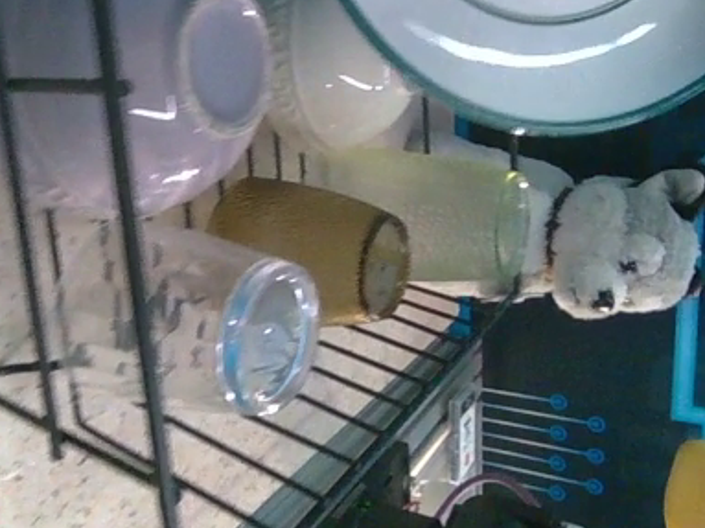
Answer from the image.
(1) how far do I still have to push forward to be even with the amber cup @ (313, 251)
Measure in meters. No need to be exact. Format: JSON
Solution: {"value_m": 0.21}
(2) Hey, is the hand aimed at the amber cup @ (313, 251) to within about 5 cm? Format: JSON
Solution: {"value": false}
